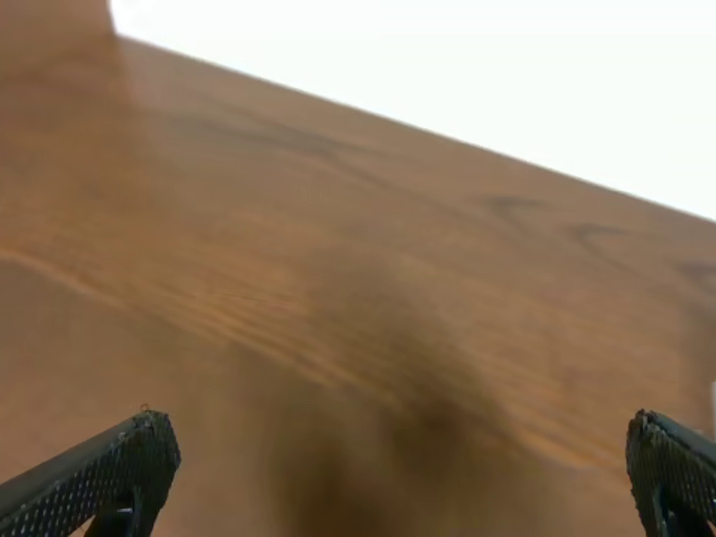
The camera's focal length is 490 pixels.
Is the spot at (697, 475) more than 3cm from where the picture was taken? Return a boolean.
true
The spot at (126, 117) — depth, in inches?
20.2in
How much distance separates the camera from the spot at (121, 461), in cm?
8.4cm
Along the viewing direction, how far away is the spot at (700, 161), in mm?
472mm
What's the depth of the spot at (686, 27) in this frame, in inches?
15.8in
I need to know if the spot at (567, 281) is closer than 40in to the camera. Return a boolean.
true
